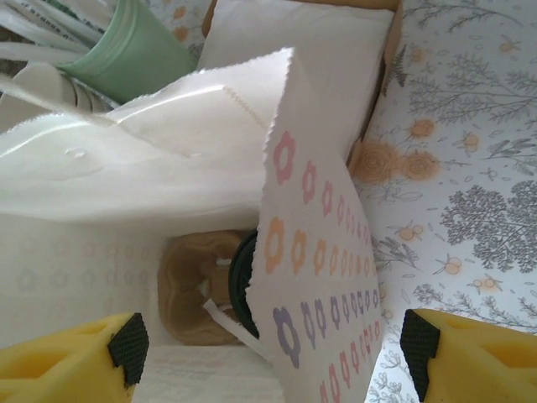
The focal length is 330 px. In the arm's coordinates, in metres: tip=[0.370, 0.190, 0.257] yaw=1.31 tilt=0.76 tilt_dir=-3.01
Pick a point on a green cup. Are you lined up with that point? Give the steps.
Green cup: pixel (138, 56)
Where the gripper would land, going straight down: (359, 296)
Gap right in the picture ≈ -0.175 m
Gap up in the picture ≈ 0.226 m
Picture right, in the arm's axes = (cos(yaw), sin(yaw)) = (cos(1.31), sin(1.31)) = (0.258, 0.966)
Picture up, in the arm's axes = (-sin(yaw), cos(yaw)) = (-0.966, 0.258)
Move = gap right × picture right + gap up × picture up = -0.175 × (0.258, 0.966) + 0.226 × (-0.966, 0.258) = (-0.263, -0.111) m
Target = tip + move = (0.370, 0.190) + (-0.263, -0.111) = (0.107, 0.079) m
Distance to move = √((-0.263)² + (-0.111)²) = 0.285 m
Lined up (within 0.02 m)? 0.285 ≥ 0.02, so no
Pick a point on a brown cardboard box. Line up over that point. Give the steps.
Brown cardboard box: pixel (392, 33)
Where the gripper would land, going straight down: (359, 296)
Gap right in the picture ≈ 0.057 m
Gap up in the picture ≈ 0.238 m
Picture right, in the arm's axes = (cos(yaw), sin(yaw)) = (cos(1.31), sin(1.31)) = (0.258, 0.966)
Picture up, in the arm's axes = (-sin(yaw), cos(yaw)) = (-0.966, 0.258)
Move = gap right × picture right + gap up × picture up = 0.057 × (0.258, 0.966) + 0.238 × (-0.966, 0.258) = (-0.215, 0.116) m
Target = tip + move = (0.370, 0.190) + (-0.215, 0.116) = (0.155, 0.306) m
Distance to move = √((-0.215)² + 0.116²) = 0.244 m
Lined up to begin with (within 0.02 m)? 0.244 ≥ 0.02, so no
